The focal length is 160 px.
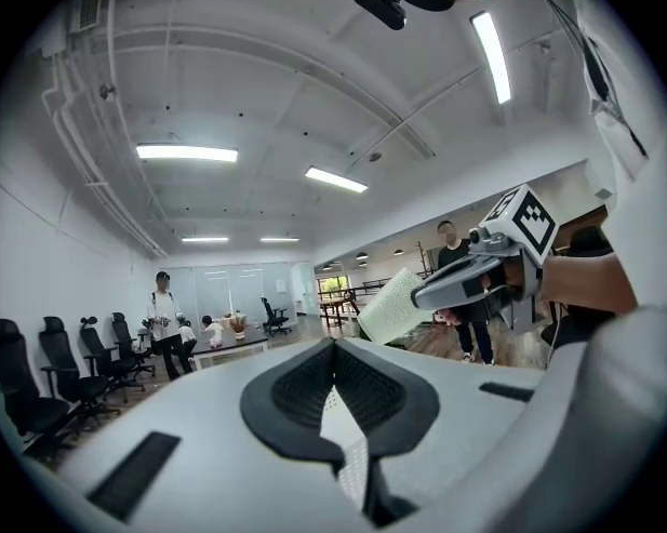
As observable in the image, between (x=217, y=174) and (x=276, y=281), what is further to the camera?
(x=276, y=281)

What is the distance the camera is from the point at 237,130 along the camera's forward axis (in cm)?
178.6

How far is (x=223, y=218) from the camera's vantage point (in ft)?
13.254

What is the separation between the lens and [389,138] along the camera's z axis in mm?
2376

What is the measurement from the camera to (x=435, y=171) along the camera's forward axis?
274.4 cm

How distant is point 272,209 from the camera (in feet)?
14.652

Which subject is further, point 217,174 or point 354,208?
point 354,208

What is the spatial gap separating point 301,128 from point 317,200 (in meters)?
2.448

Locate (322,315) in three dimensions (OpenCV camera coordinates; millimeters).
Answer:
(-387, 1743, 5704)

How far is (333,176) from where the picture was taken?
225.2cm

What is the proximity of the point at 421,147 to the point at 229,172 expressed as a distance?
373.9cm

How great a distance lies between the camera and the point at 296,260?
19.821 feet

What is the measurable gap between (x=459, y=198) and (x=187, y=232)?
723.7 cm

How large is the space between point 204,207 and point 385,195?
4.677m

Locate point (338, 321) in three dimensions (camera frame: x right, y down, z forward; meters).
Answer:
(0.160, 1.655, 4.755)

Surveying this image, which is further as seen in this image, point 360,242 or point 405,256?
point 405,256

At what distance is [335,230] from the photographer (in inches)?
209.69
